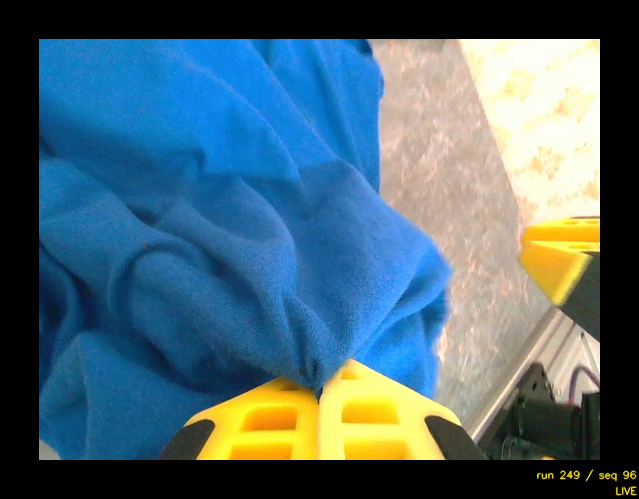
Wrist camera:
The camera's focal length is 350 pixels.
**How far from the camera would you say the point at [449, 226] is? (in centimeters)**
42.6

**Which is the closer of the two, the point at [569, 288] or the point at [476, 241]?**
point at [569, 288]

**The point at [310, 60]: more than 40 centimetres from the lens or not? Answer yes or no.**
no

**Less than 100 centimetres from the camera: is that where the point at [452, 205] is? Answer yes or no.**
yes

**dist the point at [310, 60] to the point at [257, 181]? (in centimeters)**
15.5

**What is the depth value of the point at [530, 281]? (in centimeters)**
53.8

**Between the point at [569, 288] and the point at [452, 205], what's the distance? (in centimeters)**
26.2

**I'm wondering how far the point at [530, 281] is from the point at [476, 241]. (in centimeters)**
15.7

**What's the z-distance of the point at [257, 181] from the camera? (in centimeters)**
20.0

